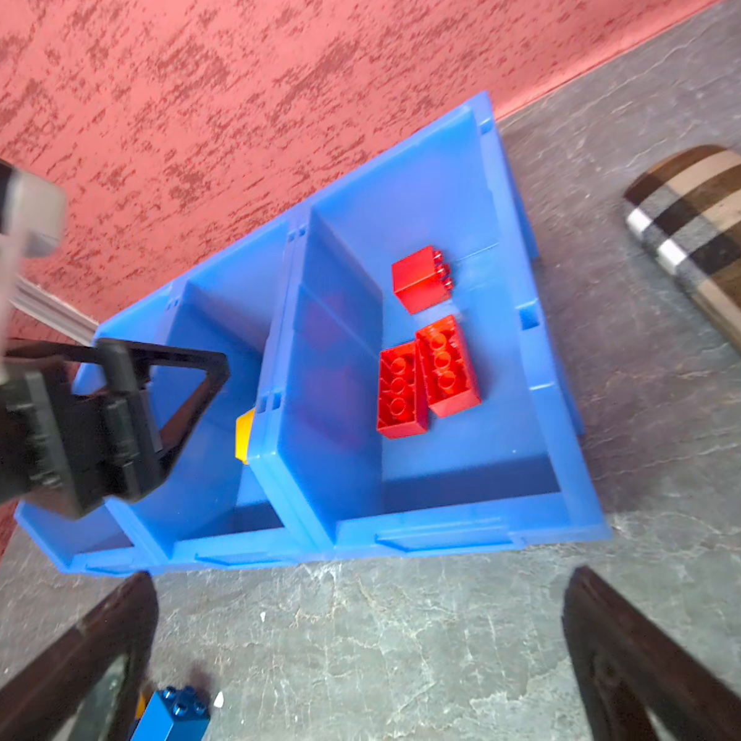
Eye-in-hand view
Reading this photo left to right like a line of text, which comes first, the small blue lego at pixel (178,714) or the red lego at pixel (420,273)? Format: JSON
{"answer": "the small blue lego"}
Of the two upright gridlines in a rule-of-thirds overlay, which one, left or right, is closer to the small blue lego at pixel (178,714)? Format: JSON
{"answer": "left"}
